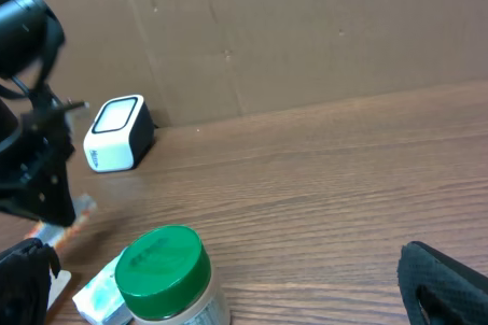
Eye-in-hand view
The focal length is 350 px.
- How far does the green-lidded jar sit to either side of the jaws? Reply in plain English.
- I'd say 4.3cm to the left.
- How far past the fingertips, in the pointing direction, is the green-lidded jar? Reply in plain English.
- 9.3cm more.
